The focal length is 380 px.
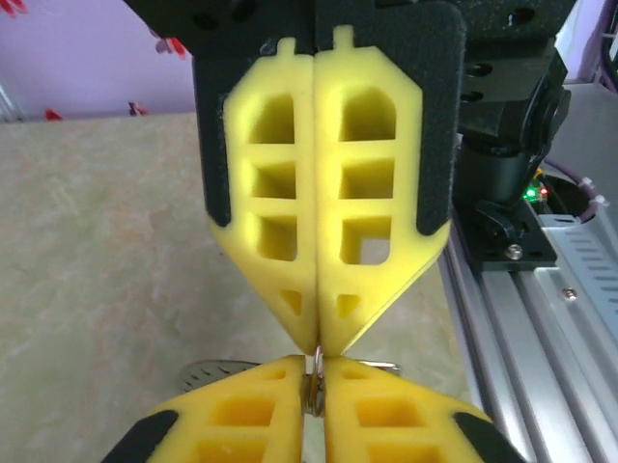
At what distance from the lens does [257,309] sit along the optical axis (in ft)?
1.014

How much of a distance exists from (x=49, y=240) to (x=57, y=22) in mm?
431

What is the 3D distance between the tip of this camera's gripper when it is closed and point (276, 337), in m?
0.201

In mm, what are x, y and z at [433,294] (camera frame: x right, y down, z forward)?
(99, 51, 304)

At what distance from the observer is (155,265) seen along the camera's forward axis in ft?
1.176

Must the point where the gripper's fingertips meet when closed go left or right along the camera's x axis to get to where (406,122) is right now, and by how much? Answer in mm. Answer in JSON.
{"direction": "right", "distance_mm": 17}

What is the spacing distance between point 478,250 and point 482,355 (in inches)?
3.79

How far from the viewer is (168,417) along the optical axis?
6.3 centimetres

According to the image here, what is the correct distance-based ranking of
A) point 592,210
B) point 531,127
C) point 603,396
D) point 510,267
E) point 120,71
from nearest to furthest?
point 603,396, point 531,127, point 510,267, point 592,210, point 120,71

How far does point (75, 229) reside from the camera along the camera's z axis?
414mm

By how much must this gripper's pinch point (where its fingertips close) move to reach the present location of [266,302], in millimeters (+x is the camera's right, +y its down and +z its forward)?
(-11, -14, -10)

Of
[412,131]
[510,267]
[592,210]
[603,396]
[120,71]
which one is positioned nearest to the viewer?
[412,131]

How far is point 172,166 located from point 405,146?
0.483 meters

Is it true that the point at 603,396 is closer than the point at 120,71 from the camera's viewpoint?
Yes

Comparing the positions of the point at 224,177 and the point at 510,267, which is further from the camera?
the point at 510,267

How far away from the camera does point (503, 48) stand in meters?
0.101

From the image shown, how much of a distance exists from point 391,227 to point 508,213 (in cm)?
31.5

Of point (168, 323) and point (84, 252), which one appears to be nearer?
point (168, 323)

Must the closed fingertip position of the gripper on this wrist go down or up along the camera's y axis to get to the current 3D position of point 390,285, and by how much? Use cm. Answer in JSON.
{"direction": "up", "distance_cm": 1.9}

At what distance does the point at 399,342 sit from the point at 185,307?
0.175m

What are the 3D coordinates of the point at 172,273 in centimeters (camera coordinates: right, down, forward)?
(-12.6, 3.9, 34.9)

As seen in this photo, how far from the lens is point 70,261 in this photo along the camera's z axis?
374mm

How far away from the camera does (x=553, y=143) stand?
0.462m

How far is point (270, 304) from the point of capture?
0.278 ft

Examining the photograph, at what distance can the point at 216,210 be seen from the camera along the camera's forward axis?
8.3 centimetres

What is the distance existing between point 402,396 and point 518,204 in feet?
1.120

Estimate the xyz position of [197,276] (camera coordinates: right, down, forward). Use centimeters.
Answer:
(-10.1, 4.1, 34.4)
